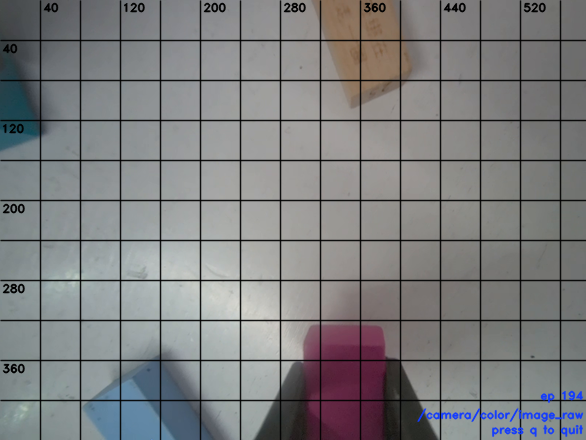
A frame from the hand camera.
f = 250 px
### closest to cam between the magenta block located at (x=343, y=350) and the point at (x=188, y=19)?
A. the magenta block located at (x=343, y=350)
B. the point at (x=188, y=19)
A

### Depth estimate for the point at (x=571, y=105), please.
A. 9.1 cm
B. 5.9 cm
A

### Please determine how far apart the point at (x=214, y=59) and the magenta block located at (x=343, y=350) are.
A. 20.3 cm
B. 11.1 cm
B

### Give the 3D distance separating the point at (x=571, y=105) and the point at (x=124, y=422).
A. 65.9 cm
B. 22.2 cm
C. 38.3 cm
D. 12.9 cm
B

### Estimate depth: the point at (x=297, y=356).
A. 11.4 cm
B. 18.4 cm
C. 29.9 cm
A

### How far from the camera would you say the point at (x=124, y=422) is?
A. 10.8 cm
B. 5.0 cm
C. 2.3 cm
A

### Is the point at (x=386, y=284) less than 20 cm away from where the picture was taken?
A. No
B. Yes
B

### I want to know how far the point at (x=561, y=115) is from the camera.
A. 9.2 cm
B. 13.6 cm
A

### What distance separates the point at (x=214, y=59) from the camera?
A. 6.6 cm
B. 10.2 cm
B

